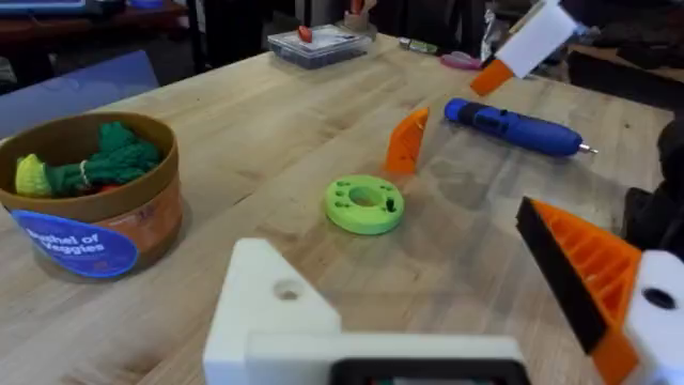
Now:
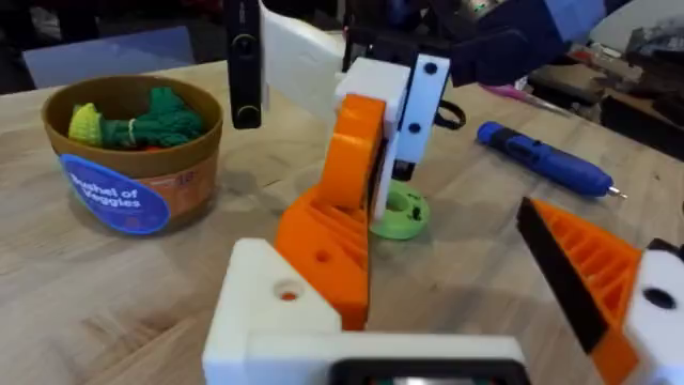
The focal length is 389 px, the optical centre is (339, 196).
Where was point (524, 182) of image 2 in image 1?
[496, 154]
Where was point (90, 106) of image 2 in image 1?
[32, 157]
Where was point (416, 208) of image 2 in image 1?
[389, 199]
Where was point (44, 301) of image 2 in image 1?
[19, 363]
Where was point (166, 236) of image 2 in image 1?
[138, 274]
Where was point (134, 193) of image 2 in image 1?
[94, 237]
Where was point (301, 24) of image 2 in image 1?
moved
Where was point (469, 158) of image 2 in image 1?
[439, 139]
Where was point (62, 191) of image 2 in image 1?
[27, 245]
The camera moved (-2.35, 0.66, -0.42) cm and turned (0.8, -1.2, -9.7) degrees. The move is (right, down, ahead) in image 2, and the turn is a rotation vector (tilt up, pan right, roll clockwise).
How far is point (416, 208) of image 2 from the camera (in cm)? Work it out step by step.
Match in image 1: (389, 199)
Lens distortion: small
Corrected for the turn = (389, 199) rotated by (-0.8, 1.2, 9.7) degrees = (396, 214)
Disparity in x = 396 - 416 = -20 px
Pixels from centre = 396 - 339 = 57 px
Depth = (focal length * move right - pixels from centre * move ahead) / disparity = (389 * (-2.35) - 57 * (-0.42)) / (-20) = (-914.15 - (-23.94)) / (-20) = -890.21 / (-20) = 44.5 cm
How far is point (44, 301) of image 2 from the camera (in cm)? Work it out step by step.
Match in image 1: (19, 363)
Lens distortion: small
Corrected for the turn = (19, 363) rotated by (-0.8, 1.2, 9.7) degrees = (7, 311)
Disparity in x = 7 - 44 = -37 px
Pixels from centre = 7 - 339 = -332 px
Depth = (focal length * move right - pixels from centre * move ahead) / disparity = (389 * (-2.35) - (-332) * (-0.42)) / (-37) = (-914.15 - 139.44) / (-37) = -1053.59 / (-37) = 28.5 cm
